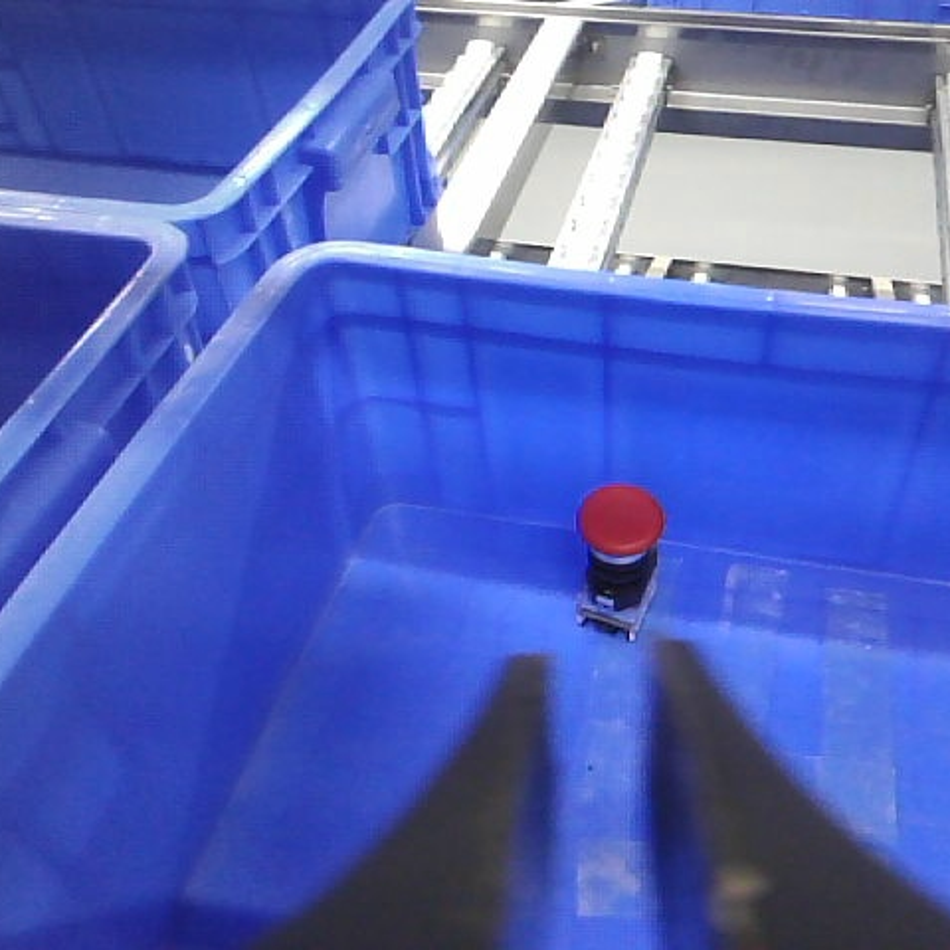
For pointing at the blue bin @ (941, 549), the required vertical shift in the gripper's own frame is down.
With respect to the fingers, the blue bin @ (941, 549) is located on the right.
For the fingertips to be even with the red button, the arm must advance 29 centimetres.
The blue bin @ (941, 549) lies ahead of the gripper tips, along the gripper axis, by 33 centimetres.
